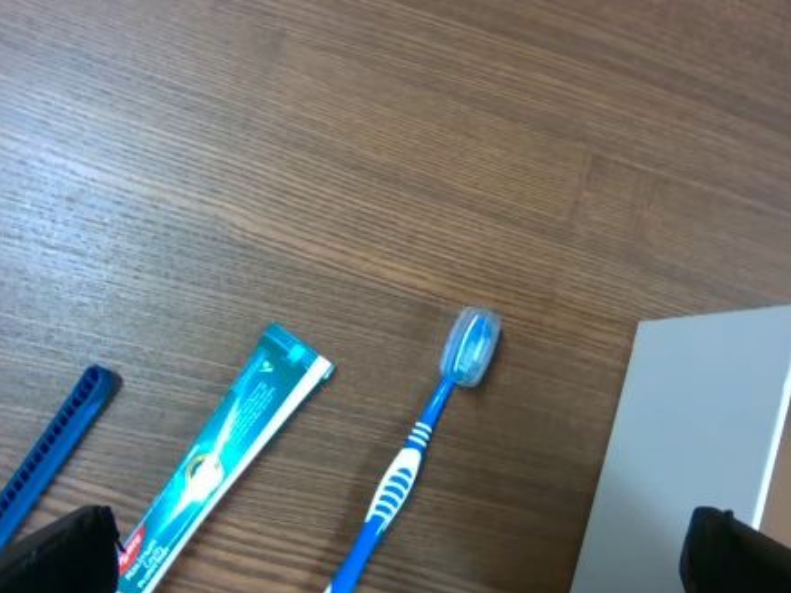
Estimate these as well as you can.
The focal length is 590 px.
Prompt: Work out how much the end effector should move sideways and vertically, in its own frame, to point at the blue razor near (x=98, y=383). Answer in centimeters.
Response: 12.7 centimeters left and 5.6 centimeters down.

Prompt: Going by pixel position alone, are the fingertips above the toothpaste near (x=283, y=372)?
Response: No.

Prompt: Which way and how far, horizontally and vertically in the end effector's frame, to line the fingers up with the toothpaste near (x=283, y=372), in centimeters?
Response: 5.2 centimeters left and 5.9 centimeters down.

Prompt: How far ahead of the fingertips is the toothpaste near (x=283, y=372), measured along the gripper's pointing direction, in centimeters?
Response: 15.3 centimeters.

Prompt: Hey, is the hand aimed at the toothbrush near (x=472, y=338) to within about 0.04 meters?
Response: No.

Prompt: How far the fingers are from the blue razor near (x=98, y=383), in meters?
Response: 0.196 meters.

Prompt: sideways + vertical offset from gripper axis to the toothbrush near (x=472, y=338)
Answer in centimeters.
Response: 3.1 centimeters right and 4.7 centimeters down.

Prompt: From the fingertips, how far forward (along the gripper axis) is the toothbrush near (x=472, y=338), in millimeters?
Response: 163 millimeters.

